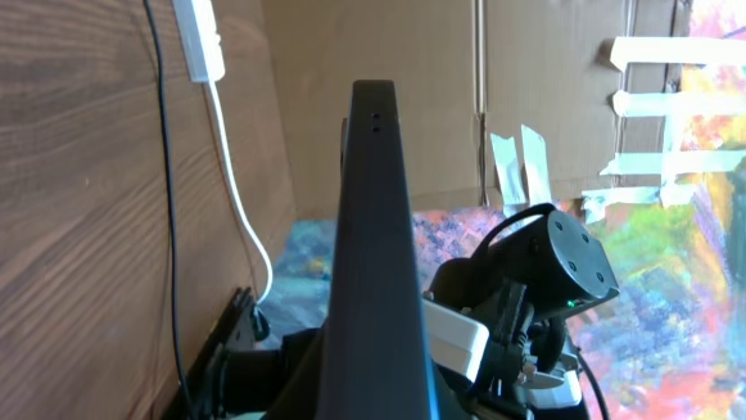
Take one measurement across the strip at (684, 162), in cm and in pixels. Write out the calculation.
Actual span ≈ 31.8 cm
Opposite edges: (607, 165), (739, 160)
Apparent span = √((739 - 607)² + (165 - 160)²) = 132 px
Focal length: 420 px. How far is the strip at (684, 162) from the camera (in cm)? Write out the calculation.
Depth = focal length · actual span / apparent span = 420 · 31.8 / 132 = 101.2 cm
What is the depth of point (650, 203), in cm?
99.3
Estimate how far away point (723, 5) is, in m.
0.858
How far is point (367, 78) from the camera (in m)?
0.883
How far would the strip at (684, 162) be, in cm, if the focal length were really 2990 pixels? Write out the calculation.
Depth = focal length · actual span / apparent span = 2990 · 31.8 / 132 = 720.3 cm
